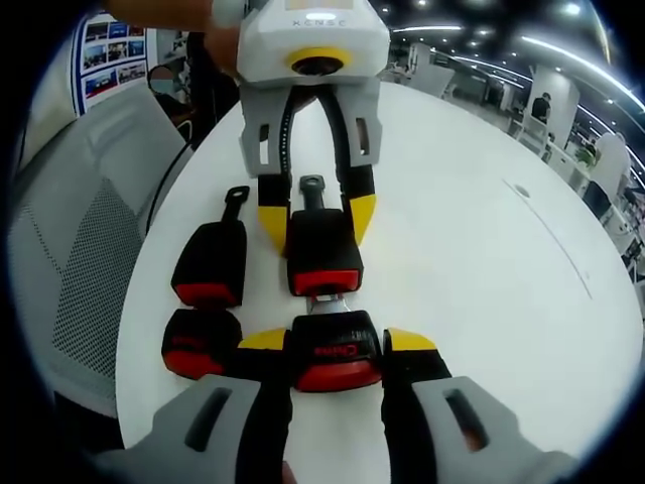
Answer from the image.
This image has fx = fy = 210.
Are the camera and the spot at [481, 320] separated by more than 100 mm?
yes

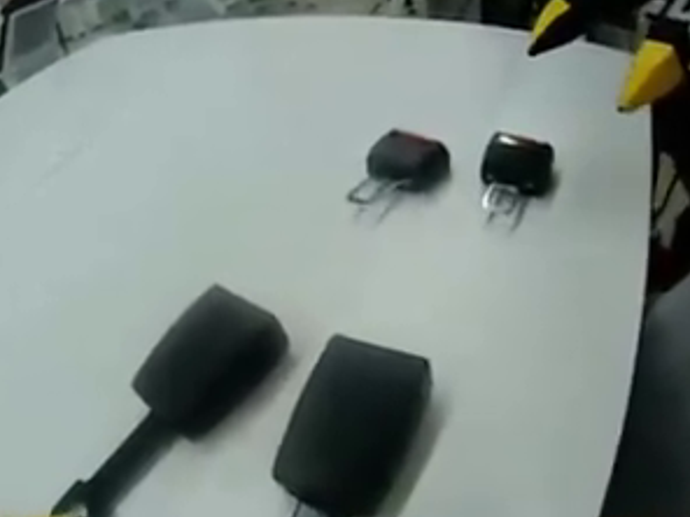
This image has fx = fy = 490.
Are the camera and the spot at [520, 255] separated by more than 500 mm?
no

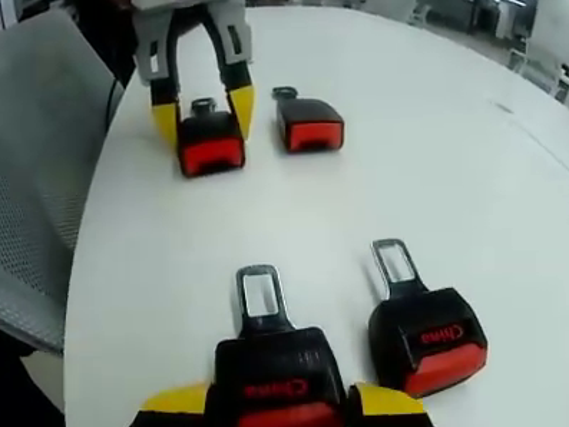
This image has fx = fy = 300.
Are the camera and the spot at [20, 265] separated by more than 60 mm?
yes

